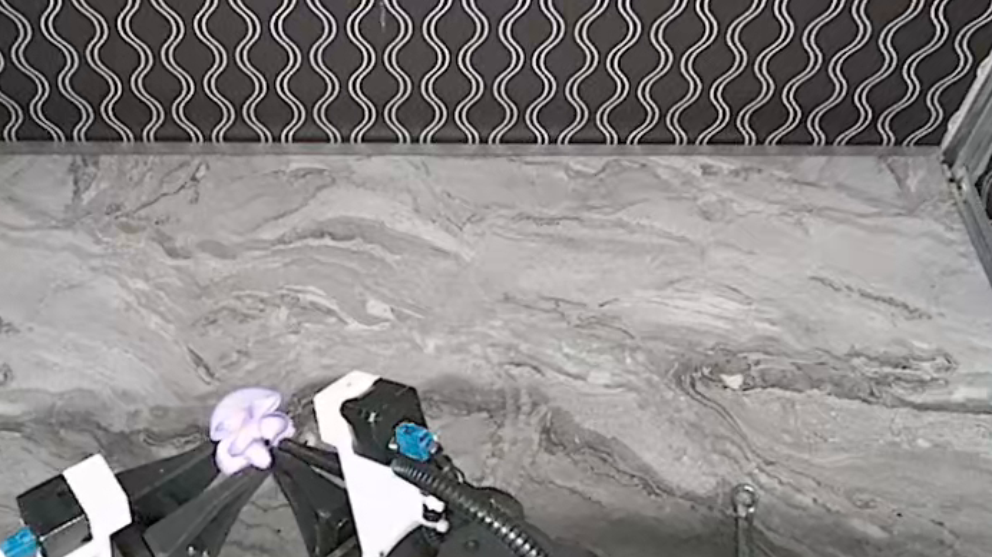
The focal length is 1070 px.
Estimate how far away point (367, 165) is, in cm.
122.8
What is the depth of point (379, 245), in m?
1.146
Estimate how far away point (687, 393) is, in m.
1.037
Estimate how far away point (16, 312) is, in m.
1.083
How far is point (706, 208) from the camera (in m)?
1.177
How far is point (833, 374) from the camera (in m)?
1.043
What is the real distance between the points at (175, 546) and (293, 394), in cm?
43.7
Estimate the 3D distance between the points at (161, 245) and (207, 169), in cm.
11.9
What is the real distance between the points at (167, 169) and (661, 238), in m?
0.555
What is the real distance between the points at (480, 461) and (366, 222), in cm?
30.8
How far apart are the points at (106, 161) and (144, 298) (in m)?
0.210
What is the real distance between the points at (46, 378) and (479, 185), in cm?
50.3
